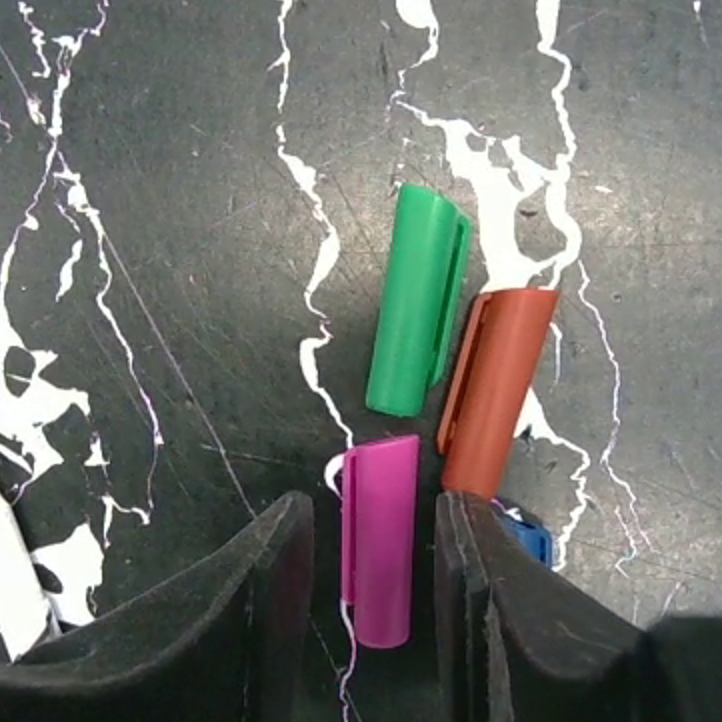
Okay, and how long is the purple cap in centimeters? Approximately 4.0 centimetres
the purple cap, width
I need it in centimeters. Approximately 1.4 centimetres
